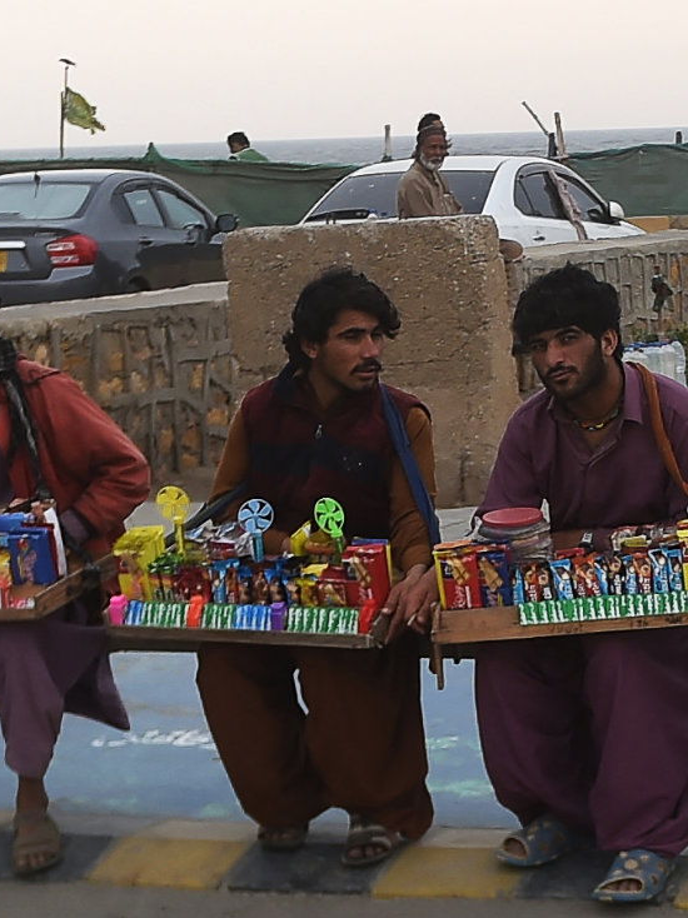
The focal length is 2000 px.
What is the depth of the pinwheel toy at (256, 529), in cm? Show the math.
Edge pixels: (267, 501), (253, 559)
Physical size ~ 13.2 cm
Size in pixels = sqrt((267 - 253)**2 + (559 - 501)**2) = 60 px
Depth = focal length * physical size / size in pixels = 2000 * 13.2 / 60 = 440.0 cm
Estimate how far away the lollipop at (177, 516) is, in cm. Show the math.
Edge pixels: (175, 485), (168, 542)
Physical size ~ 13.2 cm
Size in pixels = sqrt((175 - 168)**2 + (542 - 485)**2) = 57 px
Depth = focal length * physical size / size in pixels = 2000 * 13.2 / 57 = 463.2 cm
